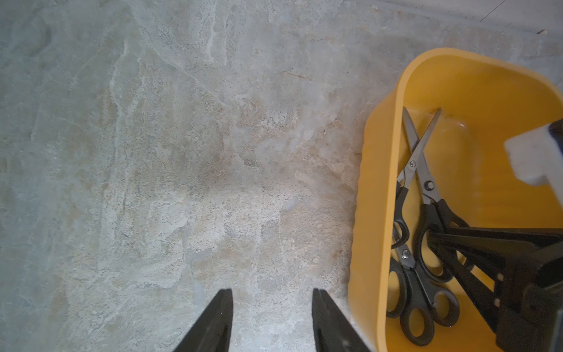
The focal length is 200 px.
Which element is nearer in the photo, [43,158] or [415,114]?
[43,158]

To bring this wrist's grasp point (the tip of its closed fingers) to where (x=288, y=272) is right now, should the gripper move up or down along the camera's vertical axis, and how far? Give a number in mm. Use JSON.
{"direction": "down", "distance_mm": 29}

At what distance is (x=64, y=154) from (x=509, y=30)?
1.670 ft

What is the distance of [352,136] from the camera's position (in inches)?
8.26

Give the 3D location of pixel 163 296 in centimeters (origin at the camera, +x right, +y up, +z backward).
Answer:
(-9.8, -9.3, -17.3)

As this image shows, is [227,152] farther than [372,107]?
No

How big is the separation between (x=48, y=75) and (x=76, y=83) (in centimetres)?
2.4

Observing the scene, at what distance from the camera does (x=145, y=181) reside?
0.18 m

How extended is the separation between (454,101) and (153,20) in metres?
0.31

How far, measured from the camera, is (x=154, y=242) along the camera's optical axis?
0.580 feet

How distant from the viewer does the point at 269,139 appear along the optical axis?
199 millimetres

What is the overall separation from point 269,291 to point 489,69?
0.825ft

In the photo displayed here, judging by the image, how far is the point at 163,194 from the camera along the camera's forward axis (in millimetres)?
182

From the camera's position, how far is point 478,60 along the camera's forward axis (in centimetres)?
15.1

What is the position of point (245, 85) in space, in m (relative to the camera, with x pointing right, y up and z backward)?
(-0.031, 0.093, -0.201)

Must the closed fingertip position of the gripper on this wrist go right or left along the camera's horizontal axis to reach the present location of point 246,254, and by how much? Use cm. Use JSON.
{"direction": "left", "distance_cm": 2.7}

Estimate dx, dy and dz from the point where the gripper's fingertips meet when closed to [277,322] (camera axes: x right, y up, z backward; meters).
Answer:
(0.002, -0.070, -0.087)

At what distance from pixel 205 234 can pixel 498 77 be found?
0.28 meters

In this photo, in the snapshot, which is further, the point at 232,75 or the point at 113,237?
the point at 232,75

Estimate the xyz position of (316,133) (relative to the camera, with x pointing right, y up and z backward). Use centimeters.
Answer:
(4.3, 4.9, -20.6)

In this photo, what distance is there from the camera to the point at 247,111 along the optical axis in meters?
0.20

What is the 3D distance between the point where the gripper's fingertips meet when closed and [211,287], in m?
0.11

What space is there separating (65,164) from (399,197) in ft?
1.03

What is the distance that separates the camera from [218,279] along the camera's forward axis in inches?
7.09

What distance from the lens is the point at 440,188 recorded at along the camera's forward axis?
8.33 inches
